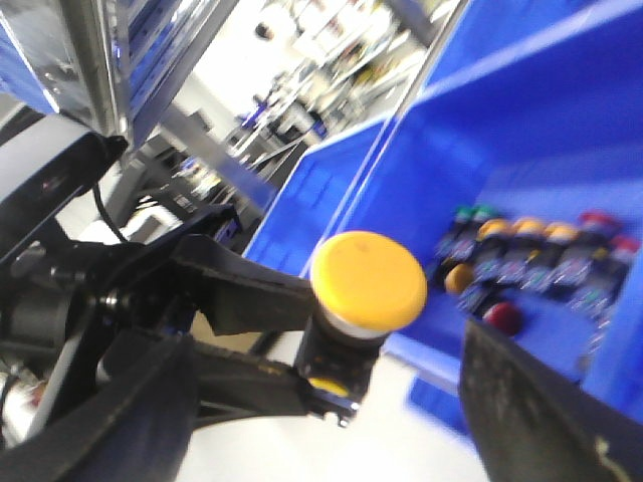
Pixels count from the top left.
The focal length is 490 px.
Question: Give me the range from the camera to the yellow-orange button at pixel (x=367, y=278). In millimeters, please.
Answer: Around 151 millimeters

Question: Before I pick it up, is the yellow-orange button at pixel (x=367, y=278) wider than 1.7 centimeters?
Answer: Yes

